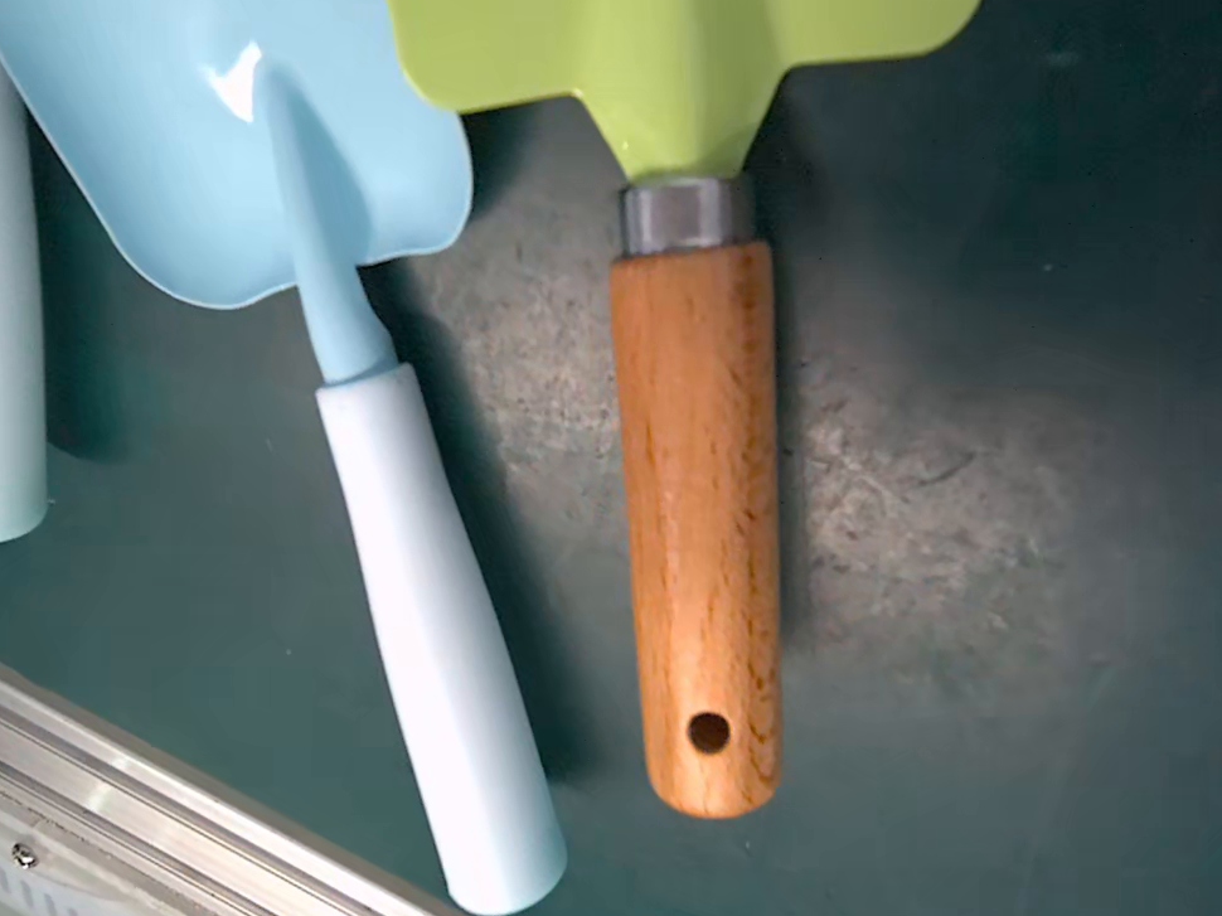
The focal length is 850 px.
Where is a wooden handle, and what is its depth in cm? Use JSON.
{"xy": [699, 514], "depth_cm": 11.9}
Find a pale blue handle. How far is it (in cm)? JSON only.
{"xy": [444, 646], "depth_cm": 15.3}
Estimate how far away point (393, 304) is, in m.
0.147
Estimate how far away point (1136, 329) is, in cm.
11.3
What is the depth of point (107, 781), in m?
0.263
